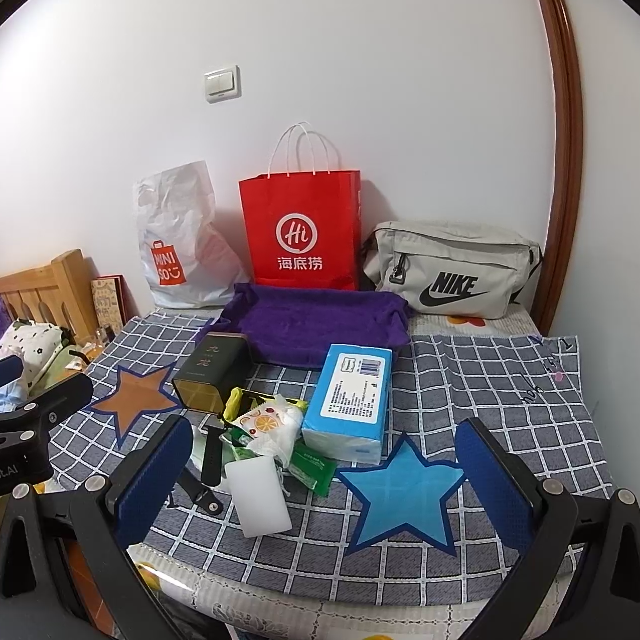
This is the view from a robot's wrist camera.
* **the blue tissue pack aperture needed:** 8.8 cm.
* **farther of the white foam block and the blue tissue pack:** The blue tissue pack.
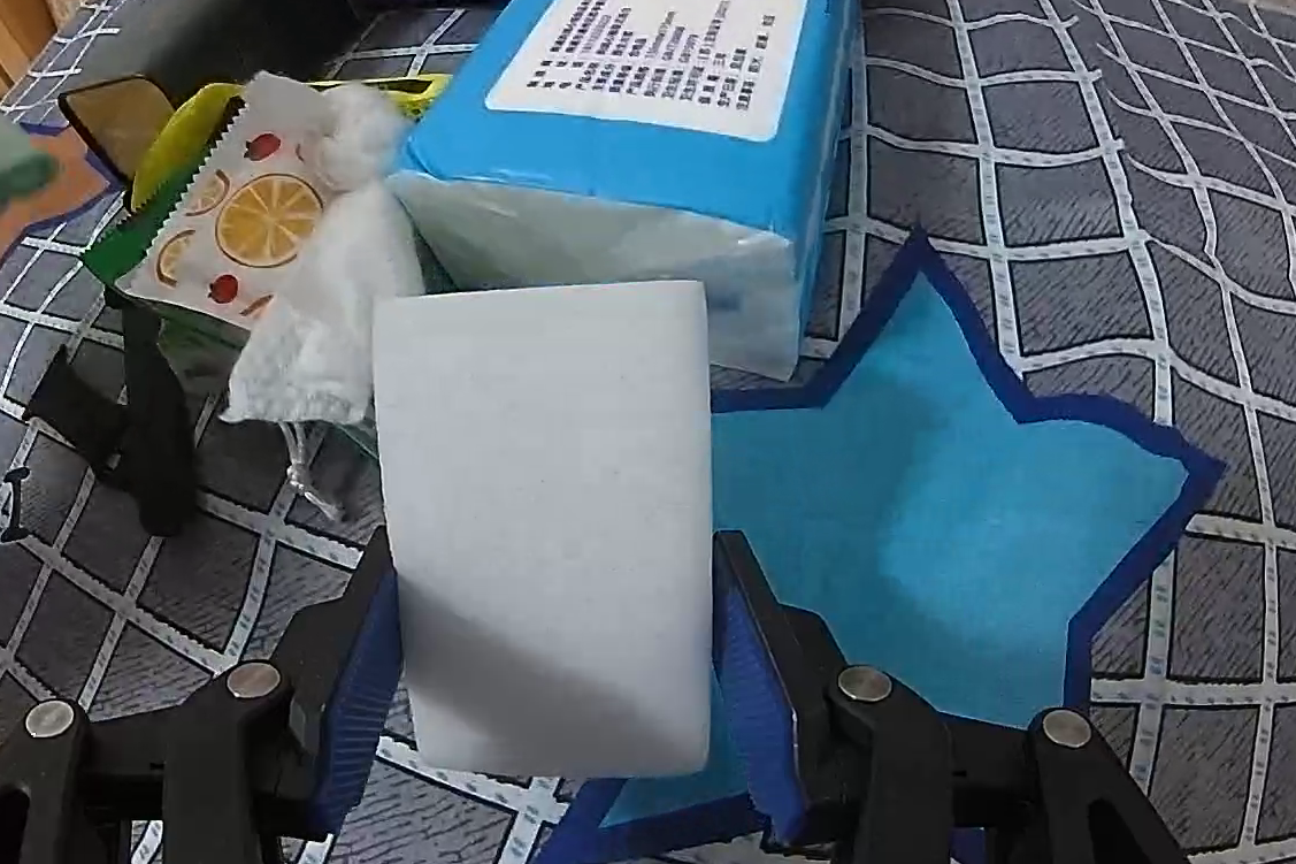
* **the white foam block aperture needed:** 4.8 cm.
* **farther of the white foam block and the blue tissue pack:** The blue tissue pack.
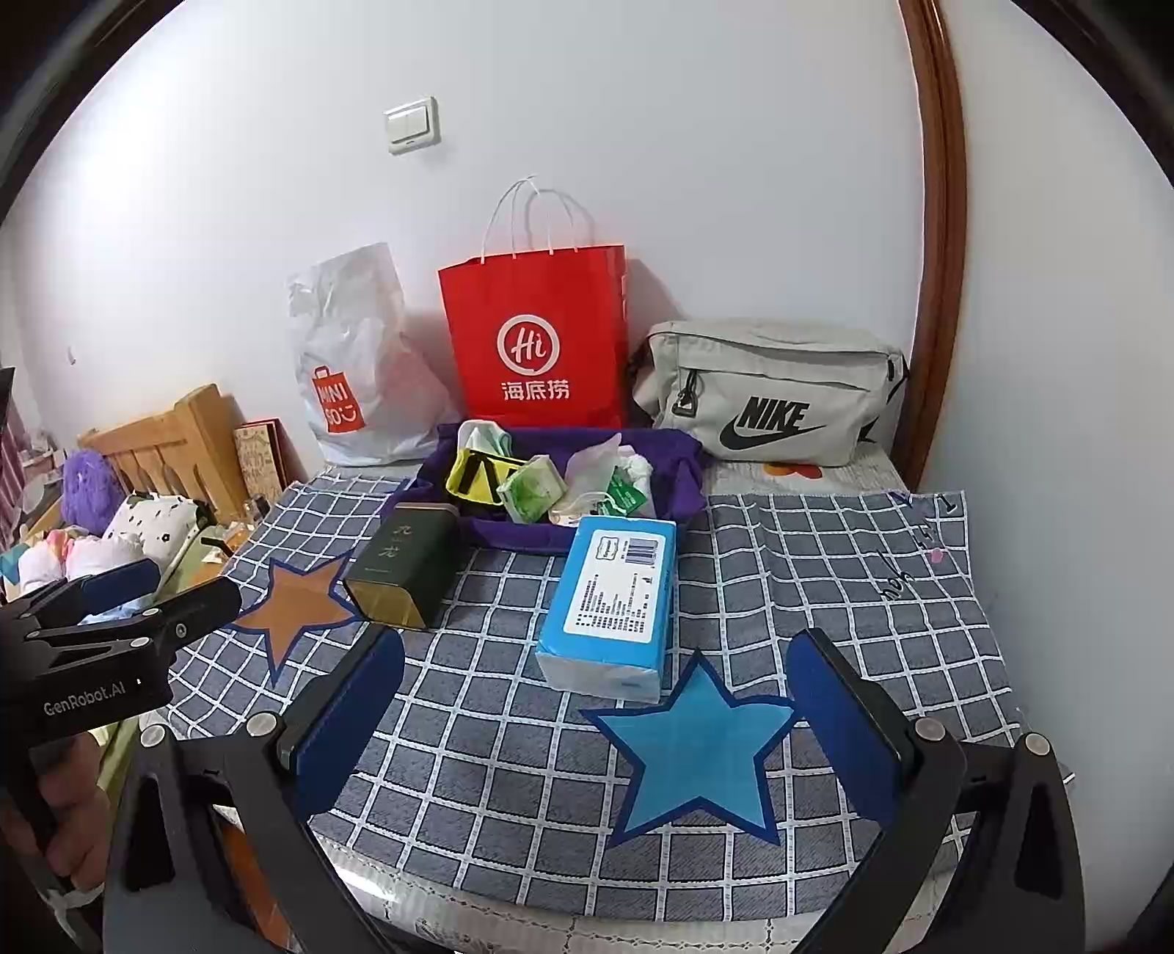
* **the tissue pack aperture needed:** 8.9 cm.
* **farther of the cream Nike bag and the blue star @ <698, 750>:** The cream Nike bag.
